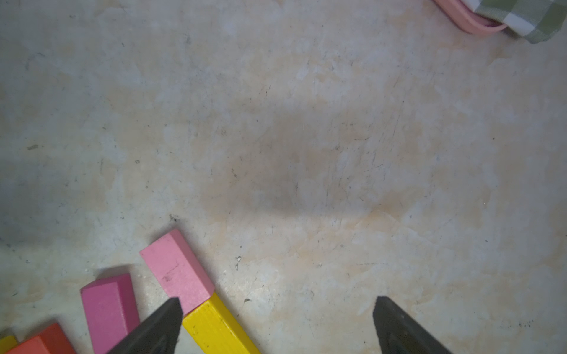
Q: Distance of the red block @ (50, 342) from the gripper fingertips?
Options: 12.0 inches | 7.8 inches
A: 7.8 inches
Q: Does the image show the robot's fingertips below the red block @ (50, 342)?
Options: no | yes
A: no
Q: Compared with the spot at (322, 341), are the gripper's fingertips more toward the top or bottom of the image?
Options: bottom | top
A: top
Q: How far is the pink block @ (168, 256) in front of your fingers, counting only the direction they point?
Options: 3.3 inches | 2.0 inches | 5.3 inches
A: 2.0 inches
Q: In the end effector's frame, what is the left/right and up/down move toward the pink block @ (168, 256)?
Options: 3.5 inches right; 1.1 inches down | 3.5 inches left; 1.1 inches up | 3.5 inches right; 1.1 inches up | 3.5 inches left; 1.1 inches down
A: 3.5 inches left; 1.1 inches down
